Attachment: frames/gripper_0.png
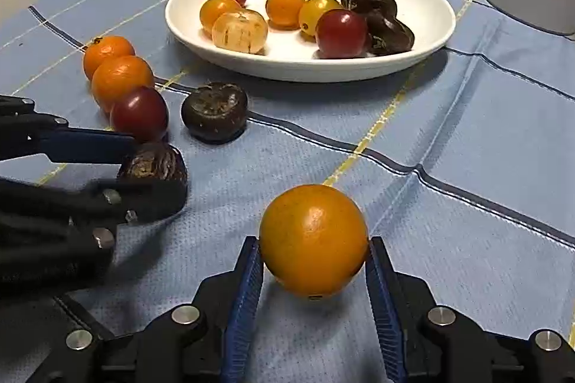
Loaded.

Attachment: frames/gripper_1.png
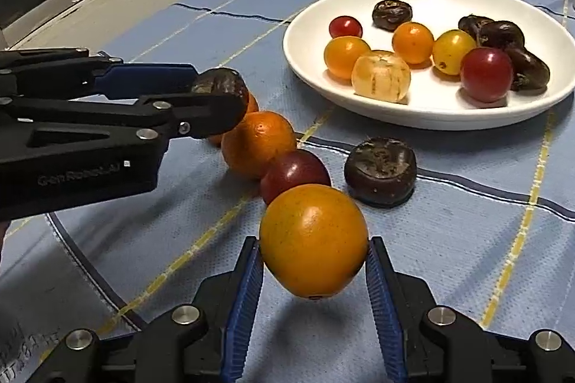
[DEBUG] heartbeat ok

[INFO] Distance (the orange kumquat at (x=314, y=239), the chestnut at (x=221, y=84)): 105mm.
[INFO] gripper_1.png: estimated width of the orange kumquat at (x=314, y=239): 35mm.
